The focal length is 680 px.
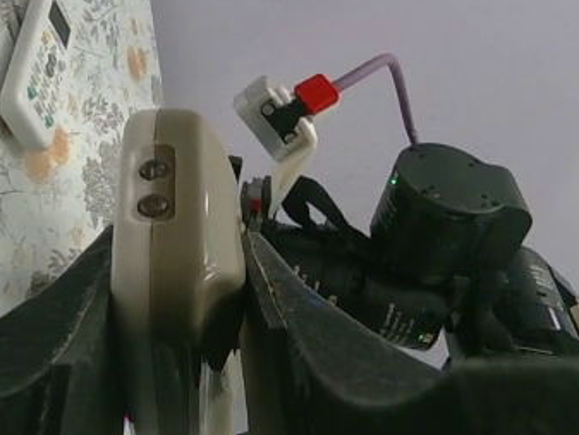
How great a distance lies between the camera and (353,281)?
0.392 meters

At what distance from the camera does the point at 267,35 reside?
2.741 ft

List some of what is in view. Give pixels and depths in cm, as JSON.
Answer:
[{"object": "slimmer white remote", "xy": [36, 64], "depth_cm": 39.7}]

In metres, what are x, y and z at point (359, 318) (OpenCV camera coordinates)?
(0.038, 0.056, 0.395)

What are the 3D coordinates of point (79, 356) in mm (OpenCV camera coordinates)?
(-25, 16, 79)

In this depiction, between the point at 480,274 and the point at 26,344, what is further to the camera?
the point at 480,274

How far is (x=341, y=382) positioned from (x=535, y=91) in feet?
2.636

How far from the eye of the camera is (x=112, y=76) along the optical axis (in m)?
0.610

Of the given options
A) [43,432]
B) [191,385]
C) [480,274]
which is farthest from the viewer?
[480,274]

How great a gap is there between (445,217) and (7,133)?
0.258 meters

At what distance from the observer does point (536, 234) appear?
0.811 meters

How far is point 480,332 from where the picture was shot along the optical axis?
39.2 centimetres

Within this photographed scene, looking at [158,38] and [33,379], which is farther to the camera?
[158,38]

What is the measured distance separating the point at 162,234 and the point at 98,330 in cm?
2.1

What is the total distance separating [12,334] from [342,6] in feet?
2.617

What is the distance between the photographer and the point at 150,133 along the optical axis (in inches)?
4.70

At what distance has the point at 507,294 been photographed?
0.405 metres

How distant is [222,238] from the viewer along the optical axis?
11.1 centimetres
